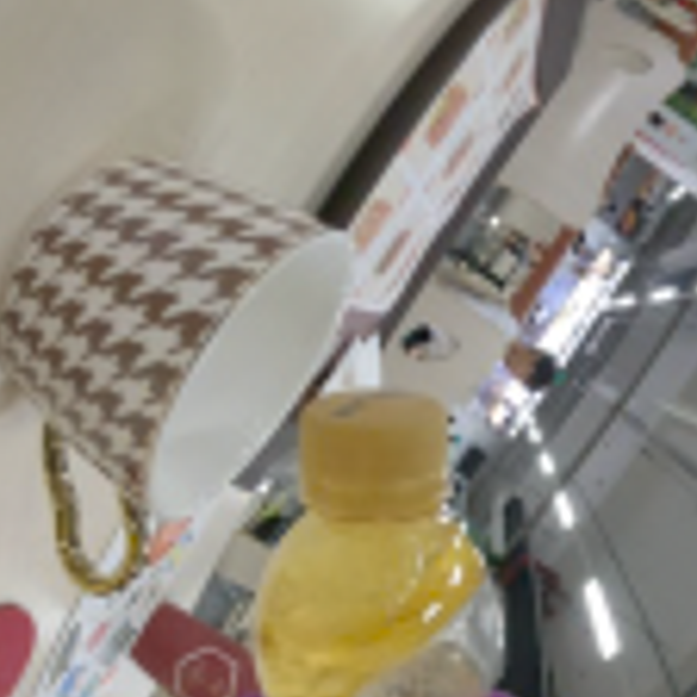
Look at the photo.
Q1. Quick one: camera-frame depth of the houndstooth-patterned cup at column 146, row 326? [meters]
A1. 0.094 m.

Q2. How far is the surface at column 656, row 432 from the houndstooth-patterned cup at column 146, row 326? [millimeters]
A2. 6491 mm.

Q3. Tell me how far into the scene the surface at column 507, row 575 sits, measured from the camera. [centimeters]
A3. 623.5 cm.

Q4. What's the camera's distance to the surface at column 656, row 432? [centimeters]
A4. 547.1 cm.

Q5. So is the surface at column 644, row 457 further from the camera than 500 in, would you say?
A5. Nope.

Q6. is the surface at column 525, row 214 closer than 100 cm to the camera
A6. Nope.

